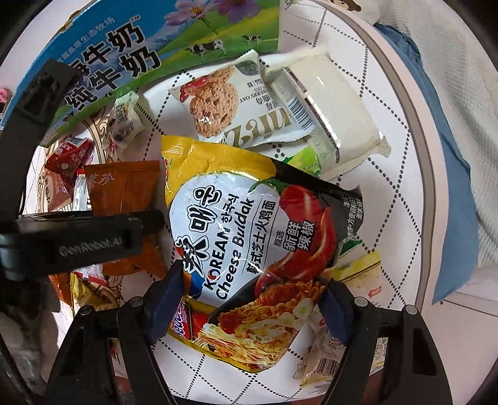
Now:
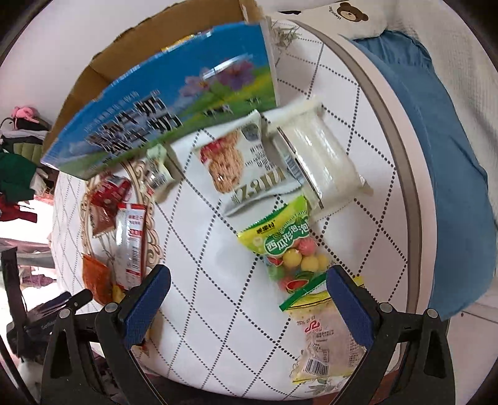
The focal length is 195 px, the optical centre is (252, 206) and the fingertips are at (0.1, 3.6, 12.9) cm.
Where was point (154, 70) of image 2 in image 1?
out of view
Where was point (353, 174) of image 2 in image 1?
[371, 126]
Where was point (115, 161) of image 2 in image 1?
[78, 118]
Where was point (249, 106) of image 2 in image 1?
[246, 44]
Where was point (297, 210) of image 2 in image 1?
[306, 163]
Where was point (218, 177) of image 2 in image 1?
[202, 117]
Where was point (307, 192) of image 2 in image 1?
[316, 143]
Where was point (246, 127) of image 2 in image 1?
[241, 63]
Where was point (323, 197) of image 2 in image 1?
[341, 146]
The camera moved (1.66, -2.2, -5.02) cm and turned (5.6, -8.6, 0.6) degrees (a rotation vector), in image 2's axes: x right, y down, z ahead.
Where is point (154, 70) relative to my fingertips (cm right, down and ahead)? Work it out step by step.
In image 1: out of view, so can't triangulate
Estimated depth: about 11.5 cm
Right of the camera: about -8.0 cm
Down from the camera: about -11.2 cm
Offset = (right, down, depth) - fingertips = (-8.0, -11.2, 11.5) - (0.1, 3.6, 12.9) = (-8.1, -14.8, -1.4) cm
Between the fingers? no
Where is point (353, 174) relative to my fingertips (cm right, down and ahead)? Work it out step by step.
In image 1: (371, 126)
Lens distortion: too large to triangulate
Estimated depth: about 17.2 cm
Right of the camera: about 10.0 cm
Down from the camera: about -3.1 cm
Offset = (right, down, depth) - fingertips = (10.0, -3.1, 17.2) - (0.1, 3.6, 12.9) = (9.9, -6.7, 4.3) cm
Between the fingers? no
